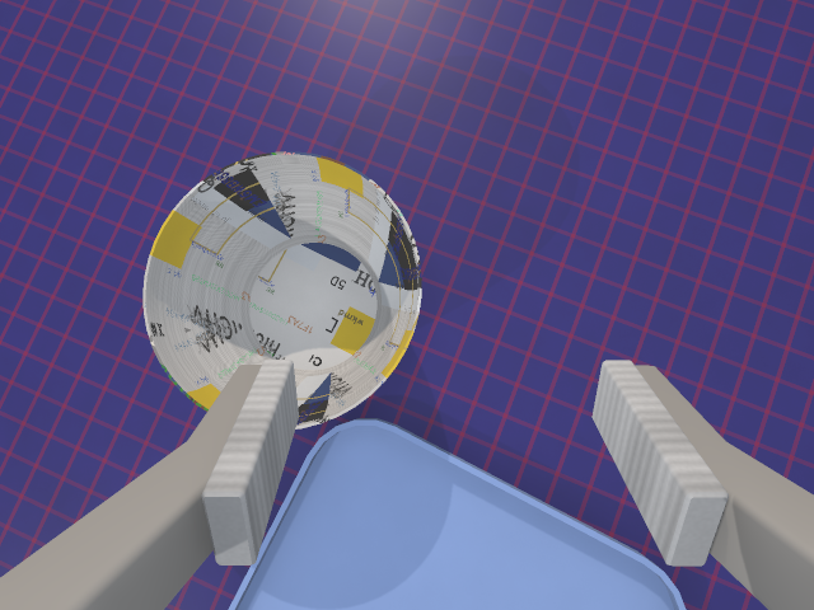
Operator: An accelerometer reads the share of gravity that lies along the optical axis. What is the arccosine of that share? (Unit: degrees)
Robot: 9
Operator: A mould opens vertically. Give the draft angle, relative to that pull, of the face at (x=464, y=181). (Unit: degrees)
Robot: 90
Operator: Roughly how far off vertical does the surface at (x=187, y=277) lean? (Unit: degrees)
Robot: 21
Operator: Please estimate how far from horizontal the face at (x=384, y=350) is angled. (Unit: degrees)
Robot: 64
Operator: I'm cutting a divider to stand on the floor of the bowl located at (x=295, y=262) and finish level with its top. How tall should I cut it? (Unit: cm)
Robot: 7.1
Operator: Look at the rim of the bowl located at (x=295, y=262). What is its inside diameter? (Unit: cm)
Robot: 14.3
